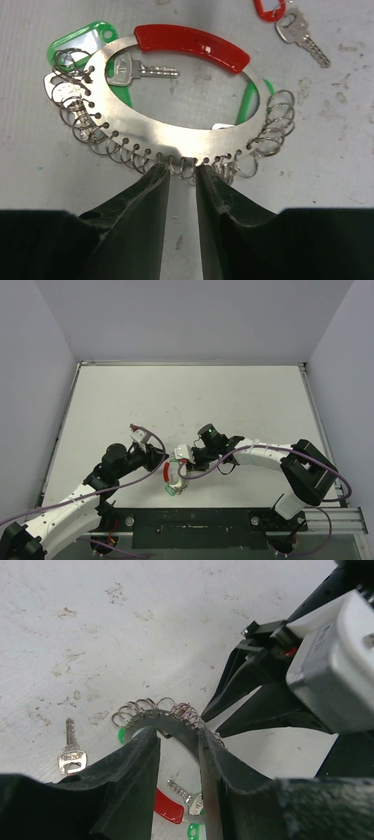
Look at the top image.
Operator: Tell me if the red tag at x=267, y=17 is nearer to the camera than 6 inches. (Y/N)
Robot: N
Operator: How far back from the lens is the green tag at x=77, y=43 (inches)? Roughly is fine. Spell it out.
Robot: Seven inches
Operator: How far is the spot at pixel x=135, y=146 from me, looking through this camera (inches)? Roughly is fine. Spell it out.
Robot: Seven inches
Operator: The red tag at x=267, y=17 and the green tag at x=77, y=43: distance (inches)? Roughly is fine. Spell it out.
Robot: Five inches
